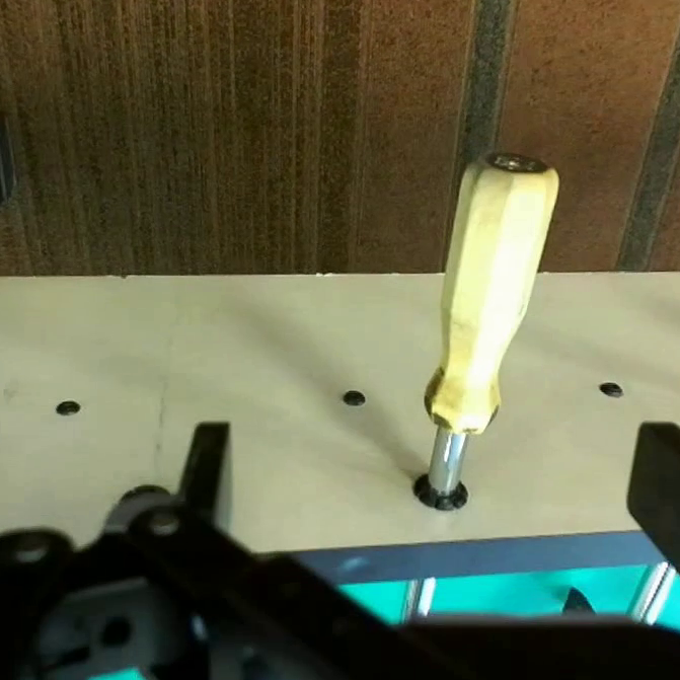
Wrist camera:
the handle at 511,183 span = 12.2 cm.
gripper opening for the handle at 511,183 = 3.4 cm.
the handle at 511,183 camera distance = 27.3 cm.
